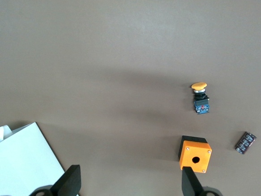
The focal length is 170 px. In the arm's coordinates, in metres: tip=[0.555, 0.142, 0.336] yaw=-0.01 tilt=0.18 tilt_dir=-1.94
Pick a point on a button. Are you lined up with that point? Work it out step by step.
Button: pixel (200, 98)
Where the gripper would land: (146, 94)
Gap right in the image ≈ 0.143 m
Gap up in the image ≈ -0.006 m
Image right, in the arm's axes = (cos(yaw), sin(yaw)) = (cos(-0.01), sin(-0.01)) = (1.000, -0.010)
Image up, in the arm's axes = (-sin(yaw), cos(yaw)) = (0.010, 1.000)
Move = gap right × image right + gap up × image up = 0.143 × (1.000, -0.010) + (-0.006) × (0.010, 1.000) = (0.143, -0.007) m
New position = tip + move = (0.555, 0.142) + (0.143, -0.007) = (0.698, 0.135) m
Length of the move = √(0.143² + (-0.007)²) = 0.143 m
Lined up (within 0.02 m)? 0.143 ≥ 0.02, so no
